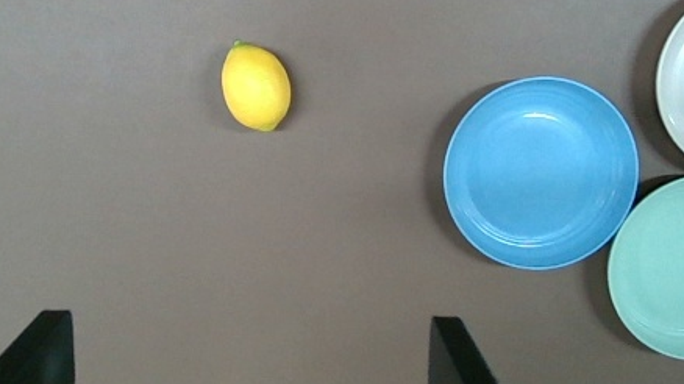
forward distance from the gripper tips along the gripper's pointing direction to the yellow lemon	41 centimeters
